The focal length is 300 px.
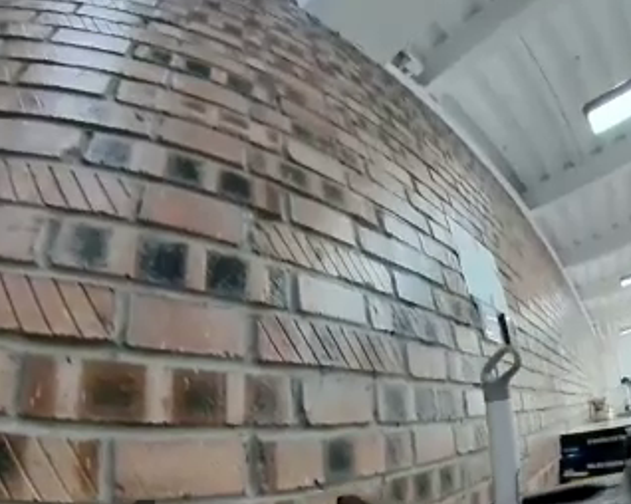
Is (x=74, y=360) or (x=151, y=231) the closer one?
(x=74, y=360)

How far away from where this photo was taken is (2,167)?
20.1 centimetres

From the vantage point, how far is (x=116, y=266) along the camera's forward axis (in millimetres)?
227

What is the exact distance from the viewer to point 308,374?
298 millimetres

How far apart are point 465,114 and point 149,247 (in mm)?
2198

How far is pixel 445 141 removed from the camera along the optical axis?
1.221 meters

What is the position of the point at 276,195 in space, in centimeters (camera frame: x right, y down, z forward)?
(-4.9, -7.5, 40.5)

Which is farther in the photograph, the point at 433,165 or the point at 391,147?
the point at 433,165

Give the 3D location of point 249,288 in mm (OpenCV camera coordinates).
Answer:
(-67, 36, 302)

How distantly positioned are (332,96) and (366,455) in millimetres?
711

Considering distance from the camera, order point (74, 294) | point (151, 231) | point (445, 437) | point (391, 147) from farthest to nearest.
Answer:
point (391, 147) > point (445, 437) > point (151, 231) > point (74, 294)

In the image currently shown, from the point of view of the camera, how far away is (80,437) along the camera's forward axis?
14.1 cm

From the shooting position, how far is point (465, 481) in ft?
1.303

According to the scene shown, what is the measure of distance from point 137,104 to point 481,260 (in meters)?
0.856

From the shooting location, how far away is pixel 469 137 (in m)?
1.755

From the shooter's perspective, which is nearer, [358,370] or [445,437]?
[358,370]

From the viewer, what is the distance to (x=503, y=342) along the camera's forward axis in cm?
71.2

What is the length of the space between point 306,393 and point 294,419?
0.031 meters

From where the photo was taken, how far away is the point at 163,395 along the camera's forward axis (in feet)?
0.644

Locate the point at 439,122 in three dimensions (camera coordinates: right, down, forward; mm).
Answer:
(545, -581, 1358)

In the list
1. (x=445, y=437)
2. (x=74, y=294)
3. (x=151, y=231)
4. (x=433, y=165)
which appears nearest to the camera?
(x=74, y=294)

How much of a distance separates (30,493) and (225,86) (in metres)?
0.568

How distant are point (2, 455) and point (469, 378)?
669 millimetres
